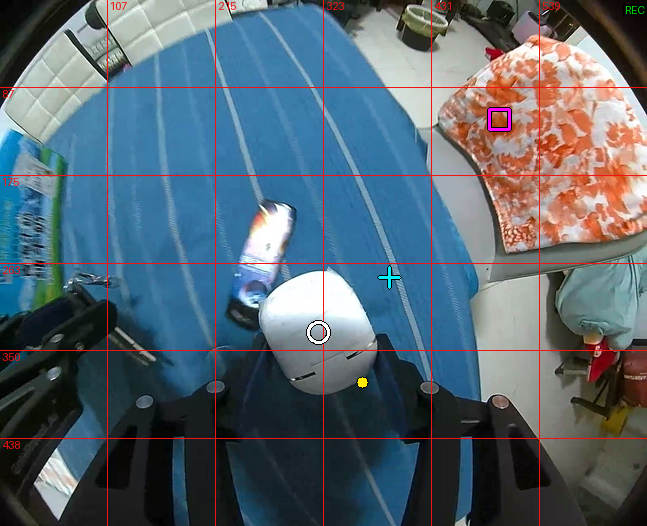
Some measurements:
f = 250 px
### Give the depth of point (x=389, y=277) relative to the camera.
15.9 centimetres

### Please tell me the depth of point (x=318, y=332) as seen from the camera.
10.0 centimetres

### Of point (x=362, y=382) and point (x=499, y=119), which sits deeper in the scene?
point (x=499, y=119)

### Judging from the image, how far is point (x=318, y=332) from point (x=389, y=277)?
7.9 centimetres

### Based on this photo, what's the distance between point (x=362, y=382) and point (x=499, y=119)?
52.0 centimetres

